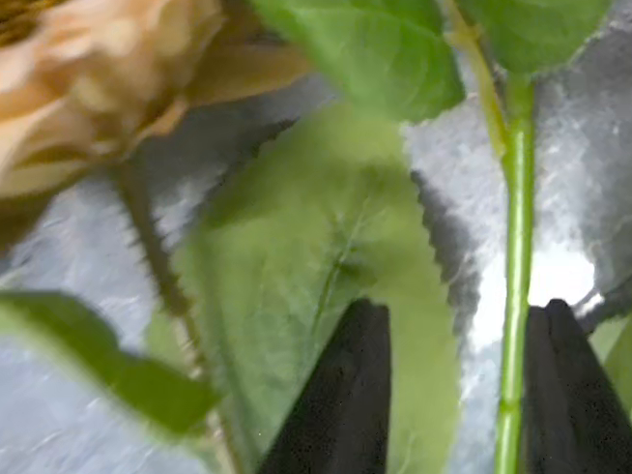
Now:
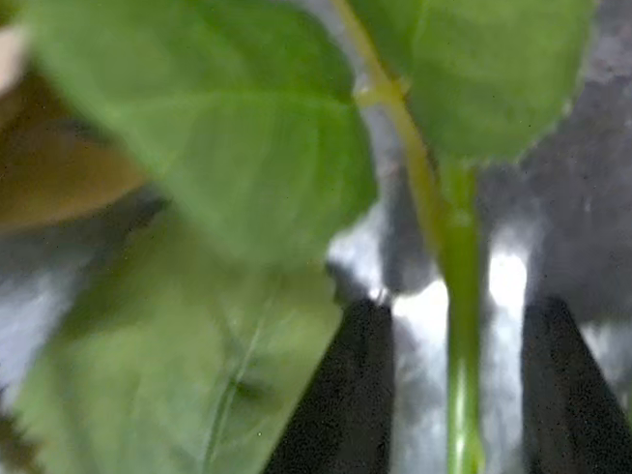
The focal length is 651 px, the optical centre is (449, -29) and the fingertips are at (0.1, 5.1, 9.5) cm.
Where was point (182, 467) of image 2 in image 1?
[294, 331]
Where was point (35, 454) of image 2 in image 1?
[189, 307]
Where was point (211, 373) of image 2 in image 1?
[320, 256]
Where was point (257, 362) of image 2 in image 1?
[357, 248]
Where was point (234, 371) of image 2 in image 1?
[338, 255]
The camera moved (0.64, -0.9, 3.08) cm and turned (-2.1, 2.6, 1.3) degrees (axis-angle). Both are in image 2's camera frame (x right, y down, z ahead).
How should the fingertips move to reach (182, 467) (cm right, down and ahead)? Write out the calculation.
Match in image 1: (294, 331)
Lens distortion: small
With the camera's turn undone = (294, 331) rotated by (2.1, -2.6, -1.3) degrees = (274, 308)
Parallax in y = 308 - 467 = -159 px
Pixels from centre = 308 - (-29) = 337 px
Depth = (focal length * move down - pixels from centre * move ahead) / parallax = (651 * (-0.9) - 337 * 3.08) / (-159) = (-585.9 - 1037.96) / (-159) = -1623.86 / (-159) = 10.2 cm
Right of the camera: about -4.2 cm
Down from the camera: about 7.2 cm
From the fingertips = (right, down, depth) - fingertips = (-4.2, 7.2, 10.2) - (0.1, 5.1, 9.5) = (-4.3, 2.1, 0.7) cm
Between the fingers? no
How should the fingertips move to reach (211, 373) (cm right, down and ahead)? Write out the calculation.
Match in image 1: (320, 256)
Lens distortion: small
With the camera's turn undone = (320, 256) rotated by (2.1, -2.6, -1.3) degrees = (297, 234)
Parallax in y = 234 - 373 = -139 px
Pixels from centre = 234 - (-29) = 263 px
Depth = (focal length * move down - pixels from centre * move ahead) / parallax = (651 * (-0.9) - 263 * 3.08) / (-139) = (-585.9 - 810.04) / (-139) = -1395.94 / (-139) = 10.0 cm
Right of the camera: about -3.7 cm
Down from the camera: about 5.7 cm
From the fingertips = (right, down, depth) - fingertips = (-3.7, 5.7, 10.0) - (0.1, 5.1, 9.5) = (-3.8, 0.6, 0.5) cm
Between the fingers? maybe
